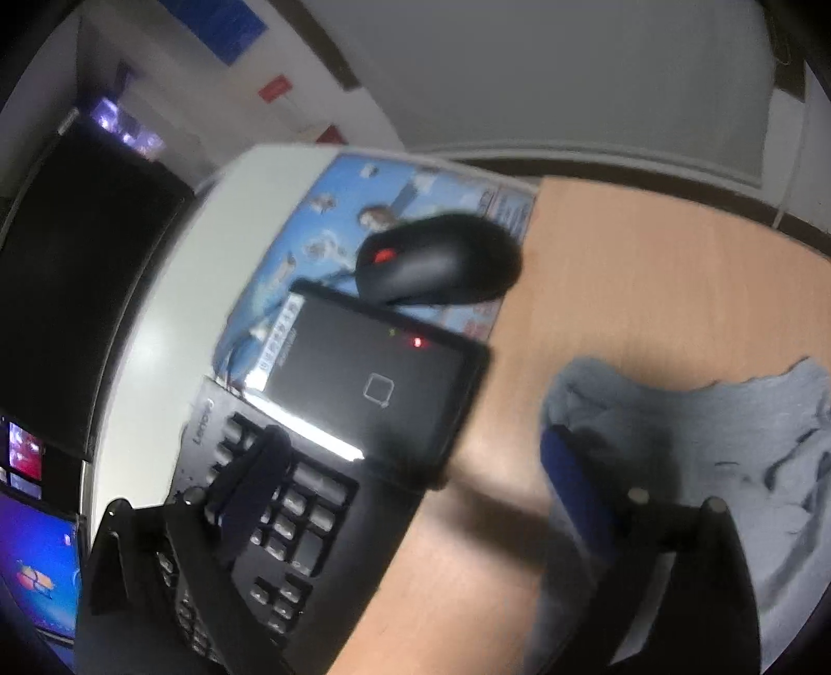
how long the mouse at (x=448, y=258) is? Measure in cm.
Around 10.3 centimeters.

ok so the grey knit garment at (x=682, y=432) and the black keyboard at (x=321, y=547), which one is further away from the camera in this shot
The black keyboard.

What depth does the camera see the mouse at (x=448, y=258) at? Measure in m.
Around 0.178 meters.

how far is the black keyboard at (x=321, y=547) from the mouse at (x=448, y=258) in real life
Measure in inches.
Around 6.9 inches.

